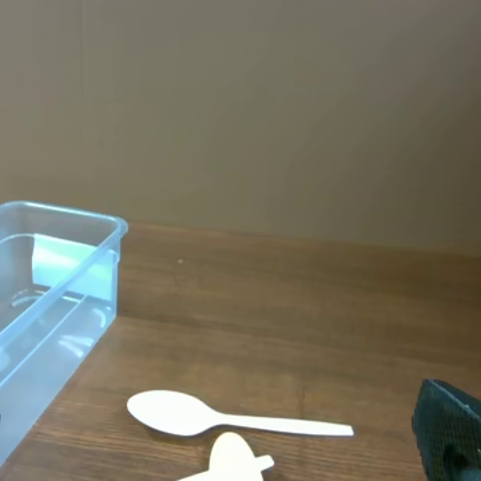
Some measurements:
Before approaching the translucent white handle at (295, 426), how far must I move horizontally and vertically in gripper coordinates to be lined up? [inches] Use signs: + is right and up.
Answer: 2.6, -7.5
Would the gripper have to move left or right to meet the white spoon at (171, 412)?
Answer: left
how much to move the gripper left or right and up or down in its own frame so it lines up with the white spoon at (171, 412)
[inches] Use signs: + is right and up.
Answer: -1.0, -6.7
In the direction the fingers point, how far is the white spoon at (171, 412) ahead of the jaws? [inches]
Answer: 6.3
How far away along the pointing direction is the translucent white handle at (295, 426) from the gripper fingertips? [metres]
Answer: 0.163
